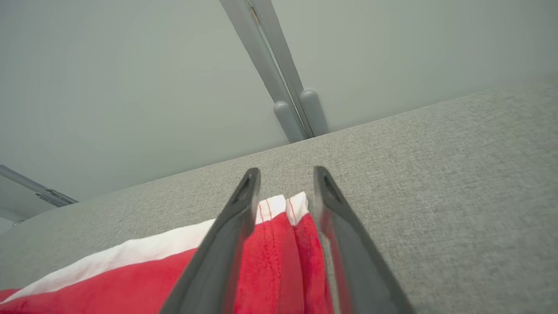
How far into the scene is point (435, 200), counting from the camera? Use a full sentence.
From where the picture was taken, point (435, 200) is about 133 mm away.
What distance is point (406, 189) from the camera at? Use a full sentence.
From the viewpoint of this photo, point (406, 189) is 145 mm away.
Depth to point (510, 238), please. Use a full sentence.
Point (510, 238) sits 106 mm from the camera.
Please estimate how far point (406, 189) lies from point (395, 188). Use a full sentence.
The distance separating point (406, 189) and point (395, 188) is roughly 7 mm.
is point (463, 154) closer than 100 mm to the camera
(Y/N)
N
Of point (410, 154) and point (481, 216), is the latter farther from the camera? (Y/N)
N
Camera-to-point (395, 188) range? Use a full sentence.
The distance from the camera to point (395, 188) comes out to 148 mm.
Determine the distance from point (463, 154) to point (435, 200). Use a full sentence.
Point (463, 154) and point (435, 200) sit about 45 mm from each other.
